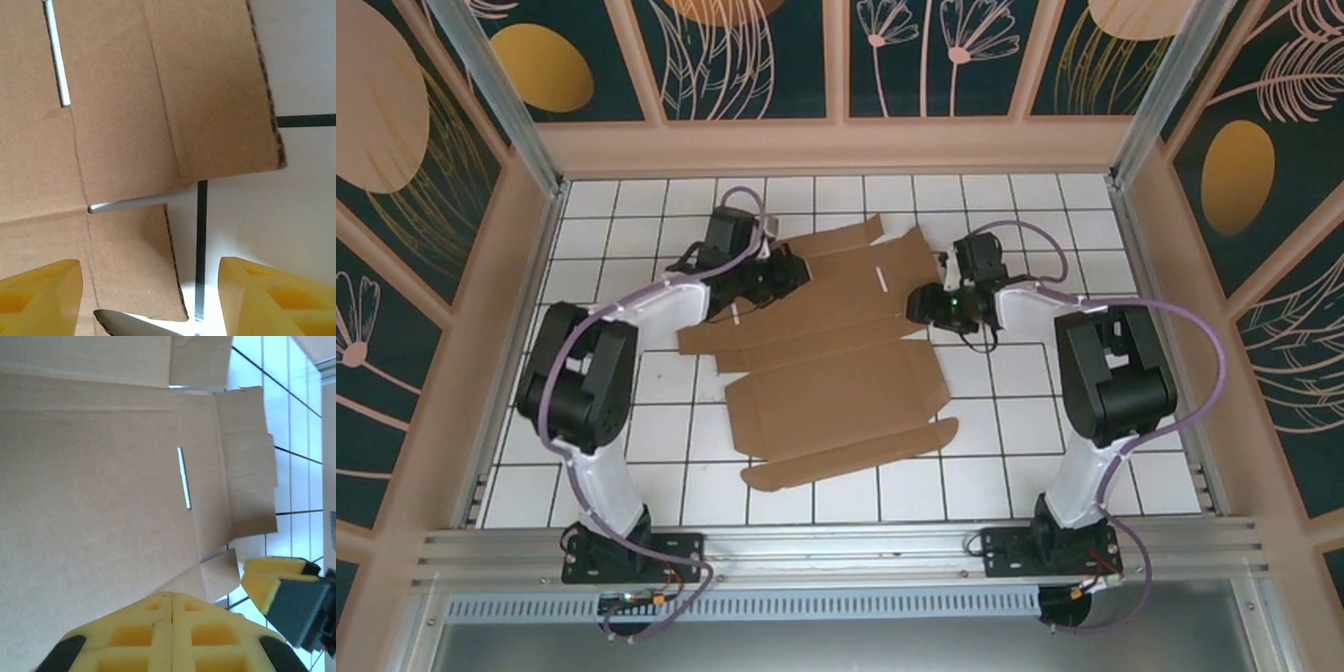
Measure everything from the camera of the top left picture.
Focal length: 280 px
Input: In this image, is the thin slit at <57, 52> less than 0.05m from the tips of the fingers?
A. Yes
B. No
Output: B
